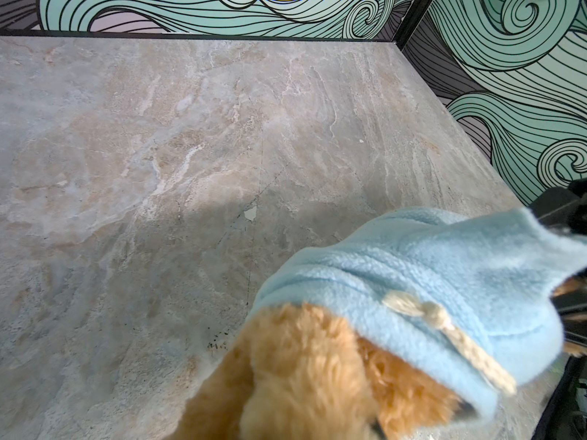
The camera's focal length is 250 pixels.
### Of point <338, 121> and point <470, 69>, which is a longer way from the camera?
Point <470, 69>.

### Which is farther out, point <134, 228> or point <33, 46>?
Point <33, 46> is deeper.

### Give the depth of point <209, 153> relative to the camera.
I'd say 13.3 inches.

